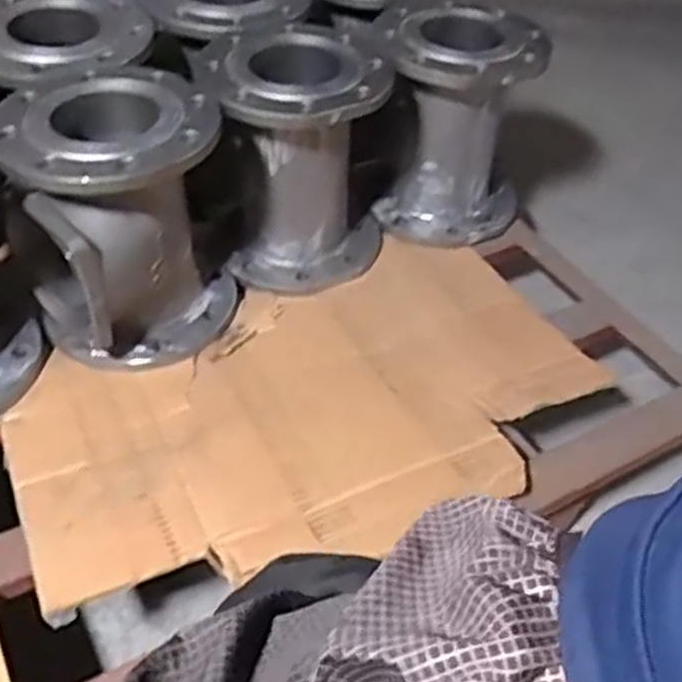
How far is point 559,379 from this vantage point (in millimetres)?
859

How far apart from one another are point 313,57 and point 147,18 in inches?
8.59

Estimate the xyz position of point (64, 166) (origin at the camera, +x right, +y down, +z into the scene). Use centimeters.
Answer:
(-24.4, -15.4, 70.5)

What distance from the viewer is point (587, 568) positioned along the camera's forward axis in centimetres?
20.9

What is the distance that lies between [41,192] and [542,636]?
0.641 meters

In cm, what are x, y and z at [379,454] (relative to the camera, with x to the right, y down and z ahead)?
(3.9, 11.4, 79.6)

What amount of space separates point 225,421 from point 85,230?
0.230 meters

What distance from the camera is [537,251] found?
3.425 ft

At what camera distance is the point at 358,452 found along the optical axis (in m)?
0.793

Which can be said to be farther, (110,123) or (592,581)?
(110,123)

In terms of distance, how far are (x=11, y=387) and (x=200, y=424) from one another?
0.207 meters

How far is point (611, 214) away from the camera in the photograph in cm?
144.2

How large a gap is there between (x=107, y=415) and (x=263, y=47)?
43.6cm

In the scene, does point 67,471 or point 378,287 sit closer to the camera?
point 67,471

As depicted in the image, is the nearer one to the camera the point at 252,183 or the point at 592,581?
the point at 592,581

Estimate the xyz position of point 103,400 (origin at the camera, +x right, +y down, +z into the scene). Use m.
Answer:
(-0.244, 0.061, 0.826)

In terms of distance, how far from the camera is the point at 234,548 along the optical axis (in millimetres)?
693

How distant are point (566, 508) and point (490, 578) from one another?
0.635 meters

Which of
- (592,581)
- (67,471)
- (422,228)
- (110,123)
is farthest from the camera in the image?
(422,228)

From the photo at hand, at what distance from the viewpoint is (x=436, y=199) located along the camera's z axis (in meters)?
1.044

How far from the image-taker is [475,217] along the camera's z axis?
1.066m

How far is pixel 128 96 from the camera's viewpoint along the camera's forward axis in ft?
2.616

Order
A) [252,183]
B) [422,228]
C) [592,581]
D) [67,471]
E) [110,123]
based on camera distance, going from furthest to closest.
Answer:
[422,228]
[252,183]
[110,123]
[67,471]
[592,581]
